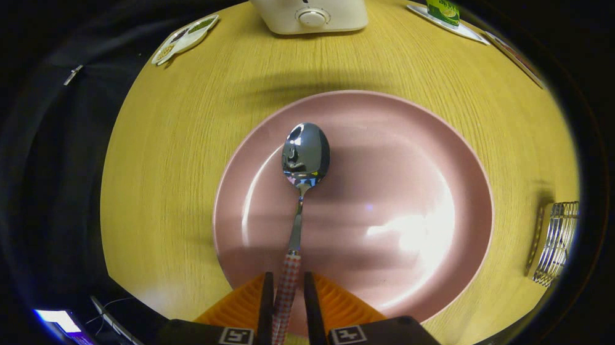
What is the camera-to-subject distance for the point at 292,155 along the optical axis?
14.8cm

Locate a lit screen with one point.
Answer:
(57,320)

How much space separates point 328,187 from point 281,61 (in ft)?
0.586

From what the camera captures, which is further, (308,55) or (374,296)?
(308,55)

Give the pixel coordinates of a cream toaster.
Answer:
[309,0]

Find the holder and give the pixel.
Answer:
[556,239]

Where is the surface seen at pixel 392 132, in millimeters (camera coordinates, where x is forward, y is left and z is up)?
(146, -66, 37)

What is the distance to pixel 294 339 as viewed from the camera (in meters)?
0.132

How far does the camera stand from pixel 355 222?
14.3 cm

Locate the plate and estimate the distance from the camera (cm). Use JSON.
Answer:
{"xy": [443, 154], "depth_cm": 12.8}

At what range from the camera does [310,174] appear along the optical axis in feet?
0.473

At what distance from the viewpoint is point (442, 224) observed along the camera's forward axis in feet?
0.402

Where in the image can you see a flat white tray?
(466, 31)

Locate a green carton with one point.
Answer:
(441, 8)

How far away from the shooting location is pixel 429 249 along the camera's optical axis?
12.1 centimetres

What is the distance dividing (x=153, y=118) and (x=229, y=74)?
0.500 feet

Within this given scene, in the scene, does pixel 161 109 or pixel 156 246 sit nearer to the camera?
pixel 156 246

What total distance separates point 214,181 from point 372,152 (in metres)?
0.151

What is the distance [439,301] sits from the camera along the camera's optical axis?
94mm

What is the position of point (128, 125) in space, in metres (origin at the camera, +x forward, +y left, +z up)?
(0.272, 0.345, 0.128)

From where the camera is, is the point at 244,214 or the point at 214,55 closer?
the point at 244,214

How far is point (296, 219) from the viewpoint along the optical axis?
143 mm

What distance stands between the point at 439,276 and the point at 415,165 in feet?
0.328
